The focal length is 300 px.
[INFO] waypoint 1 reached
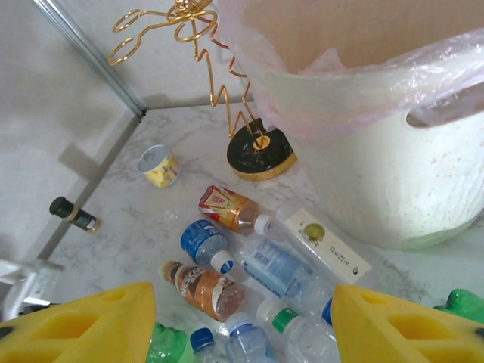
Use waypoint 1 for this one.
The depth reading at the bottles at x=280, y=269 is 38 cm.
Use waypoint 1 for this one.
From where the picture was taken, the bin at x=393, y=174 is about 25 cm away.
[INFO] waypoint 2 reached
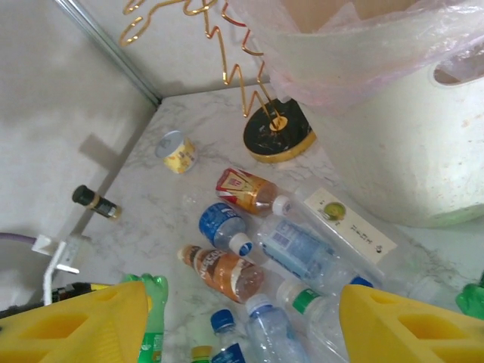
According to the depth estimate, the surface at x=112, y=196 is 75 cm from the camera.
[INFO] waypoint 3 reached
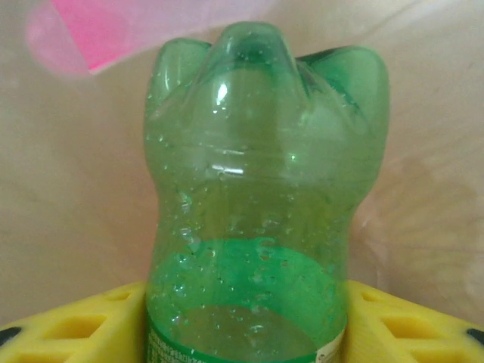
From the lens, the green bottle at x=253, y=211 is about 7 cm away.
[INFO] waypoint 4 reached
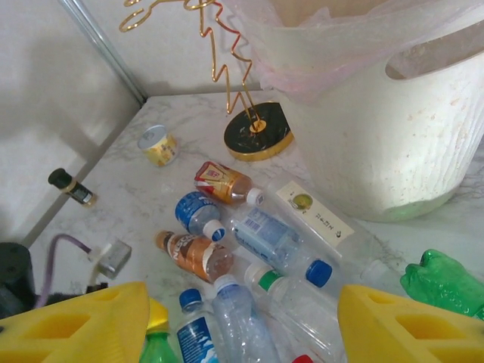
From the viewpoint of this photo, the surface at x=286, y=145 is 57 cm away.
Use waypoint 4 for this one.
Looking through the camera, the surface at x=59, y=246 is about 64 cm away.
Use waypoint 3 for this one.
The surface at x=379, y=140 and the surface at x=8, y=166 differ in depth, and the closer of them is the surface at x=8, y=166.
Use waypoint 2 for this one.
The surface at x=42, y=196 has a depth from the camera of 71 cm.
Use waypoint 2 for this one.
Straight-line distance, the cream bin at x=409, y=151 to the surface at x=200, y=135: 53 cm.
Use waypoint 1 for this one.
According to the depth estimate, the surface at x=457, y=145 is 21 cm from the camera.
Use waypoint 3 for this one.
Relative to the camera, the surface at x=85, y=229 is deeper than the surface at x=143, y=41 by 5 cm.
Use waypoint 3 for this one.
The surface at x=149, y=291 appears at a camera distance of 8 cm.
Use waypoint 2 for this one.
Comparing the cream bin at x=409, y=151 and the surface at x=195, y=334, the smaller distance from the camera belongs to the cream bin at x=409, y=151.
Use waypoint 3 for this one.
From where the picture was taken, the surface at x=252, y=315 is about 7 cm away.
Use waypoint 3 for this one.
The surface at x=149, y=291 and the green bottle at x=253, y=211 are 3 cm apart.
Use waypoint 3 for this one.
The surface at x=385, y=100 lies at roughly 13 cm from the camera.
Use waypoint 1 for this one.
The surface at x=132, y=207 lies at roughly 67 cm from the camera.
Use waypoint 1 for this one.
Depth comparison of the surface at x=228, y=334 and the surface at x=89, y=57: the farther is the surface at x=89, y=57.
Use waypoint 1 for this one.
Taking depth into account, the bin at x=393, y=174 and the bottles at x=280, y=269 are 20 cm apart.
